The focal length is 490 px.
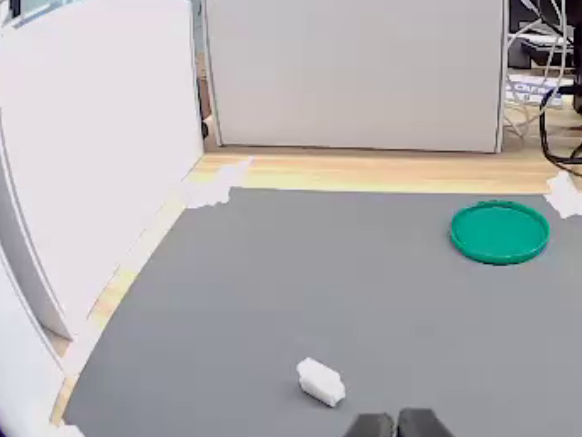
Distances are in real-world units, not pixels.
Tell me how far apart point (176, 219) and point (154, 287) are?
0.347 feet

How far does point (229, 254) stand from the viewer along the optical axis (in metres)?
0.404

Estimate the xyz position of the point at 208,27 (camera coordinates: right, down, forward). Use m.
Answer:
(-0.106, -0.216, 0.513)

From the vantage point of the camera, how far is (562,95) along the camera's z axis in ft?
2.020

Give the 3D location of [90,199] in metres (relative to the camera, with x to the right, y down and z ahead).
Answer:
(-0.176, -0.009, 0.354)

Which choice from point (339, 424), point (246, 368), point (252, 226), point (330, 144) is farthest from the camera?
point (330, 144)

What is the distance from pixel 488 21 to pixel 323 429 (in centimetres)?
40.2

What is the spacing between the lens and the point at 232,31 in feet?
1.668

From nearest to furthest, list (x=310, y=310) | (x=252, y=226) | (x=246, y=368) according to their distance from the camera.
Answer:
(x=246, y=368) → (x=310, y=310) → (x=252, y=226)

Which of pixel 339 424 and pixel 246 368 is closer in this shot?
pixel 339 424

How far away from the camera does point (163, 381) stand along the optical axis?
0.926 feet

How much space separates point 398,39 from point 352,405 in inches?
14.32

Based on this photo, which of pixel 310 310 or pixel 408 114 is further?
pixel 408 114

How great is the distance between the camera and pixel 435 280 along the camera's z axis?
341 millimetres

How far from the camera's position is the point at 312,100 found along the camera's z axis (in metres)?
0.530

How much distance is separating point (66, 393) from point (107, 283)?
0.470 ft

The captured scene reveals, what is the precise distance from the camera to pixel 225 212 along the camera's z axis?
0.464 metres

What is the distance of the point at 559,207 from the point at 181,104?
16.20 inches

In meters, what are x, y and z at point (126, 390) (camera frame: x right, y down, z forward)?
(-0.126, 0.125, 0.273)

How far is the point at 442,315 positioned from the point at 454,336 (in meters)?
0.021

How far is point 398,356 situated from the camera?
283 mm

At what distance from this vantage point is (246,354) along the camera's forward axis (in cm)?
30.3

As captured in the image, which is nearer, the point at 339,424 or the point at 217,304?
the point at 339,424
